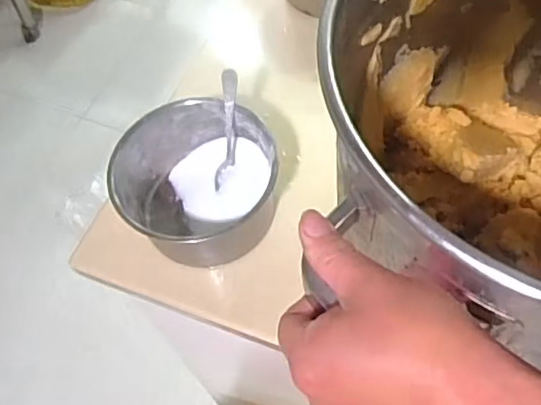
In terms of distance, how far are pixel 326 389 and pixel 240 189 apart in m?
0.339

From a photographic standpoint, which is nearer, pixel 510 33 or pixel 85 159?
pixel 510 33

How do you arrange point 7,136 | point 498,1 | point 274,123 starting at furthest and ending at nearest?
point 7,136, point 274,123, point 498,1

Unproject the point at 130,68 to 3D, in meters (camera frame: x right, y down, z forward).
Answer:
(-0.456, -0.437, 1.958)

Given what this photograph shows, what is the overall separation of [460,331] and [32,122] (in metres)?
1.809

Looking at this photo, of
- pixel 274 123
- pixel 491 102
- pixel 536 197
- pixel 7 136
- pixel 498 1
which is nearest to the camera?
pixel 498 1

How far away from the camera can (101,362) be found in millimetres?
1450

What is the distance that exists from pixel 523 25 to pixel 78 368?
1306 mm

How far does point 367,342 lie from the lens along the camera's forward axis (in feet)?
0.860

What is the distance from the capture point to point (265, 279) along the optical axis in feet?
1.919

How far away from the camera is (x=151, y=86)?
1.976 metres

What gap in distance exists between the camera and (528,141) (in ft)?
1.770

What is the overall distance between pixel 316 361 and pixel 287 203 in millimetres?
350

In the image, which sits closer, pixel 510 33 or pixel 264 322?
pixel 510 33

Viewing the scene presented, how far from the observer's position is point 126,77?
6.404 ft

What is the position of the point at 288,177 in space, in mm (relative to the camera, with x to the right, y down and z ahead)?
(20, -27, 638)

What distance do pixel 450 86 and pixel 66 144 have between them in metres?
1.547

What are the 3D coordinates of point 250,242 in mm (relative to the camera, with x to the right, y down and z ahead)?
(-20, 40, 606)

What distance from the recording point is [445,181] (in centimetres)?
49.7

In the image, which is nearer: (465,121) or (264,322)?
(465,121)

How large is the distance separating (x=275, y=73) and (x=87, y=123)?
132.2 centimetres

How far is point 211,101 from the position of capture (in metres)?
0.589

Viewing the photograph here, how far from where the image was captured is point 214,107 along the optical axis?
1.944ft
